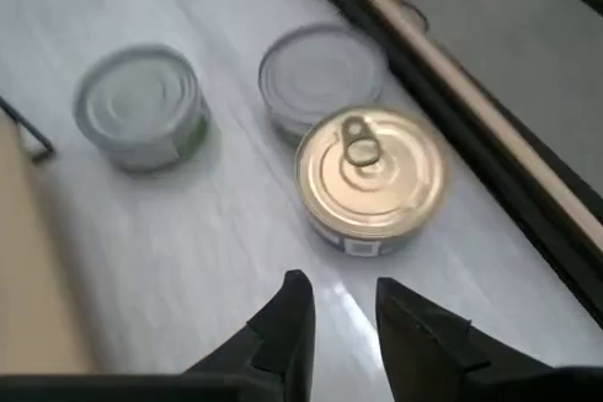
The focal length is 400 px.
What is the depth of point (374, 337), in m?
0.23
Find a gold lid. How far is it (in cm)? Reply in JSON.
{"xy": [369, 157], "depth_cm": 22.1}
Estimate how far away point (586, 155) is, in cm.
120.8
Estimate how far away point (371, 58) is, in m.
0.26
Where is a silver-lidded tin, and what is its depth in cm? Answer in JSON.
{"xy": [139, 106], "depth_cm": 26.8}
